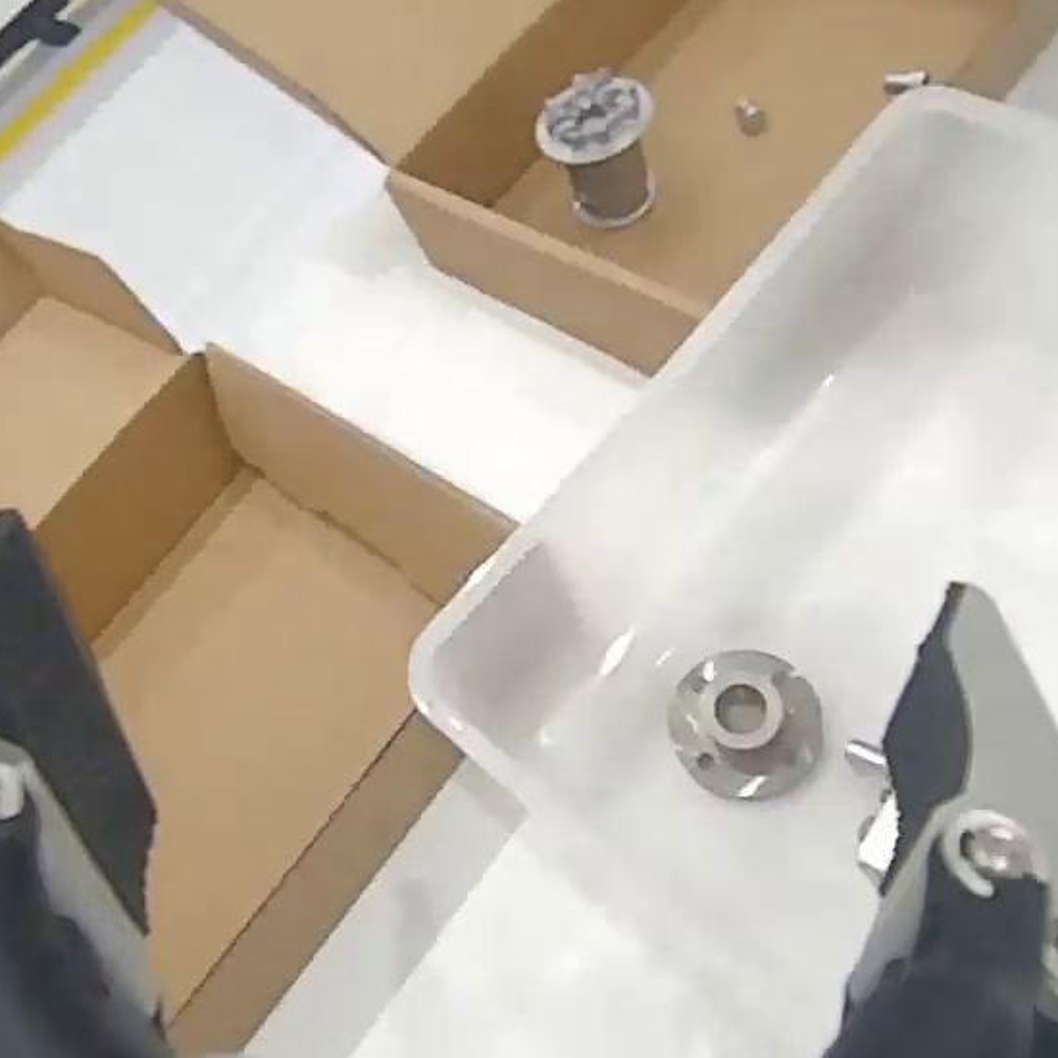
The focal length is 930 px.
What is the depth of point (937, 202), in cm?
37.5
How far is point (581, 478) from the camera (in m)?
0.313
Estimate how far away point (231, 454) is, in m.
0.475
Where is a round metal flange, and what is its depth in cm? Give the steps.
Location: (747, 720)
Edges: (670, 724), (822, 724)
Span in pixels = 822 - 670 = 152 px
Real span ≈ 5.4 cm
Depth = focal length · real span / span in pixels = 930 · 5.4 / 152 = 33.0 cm
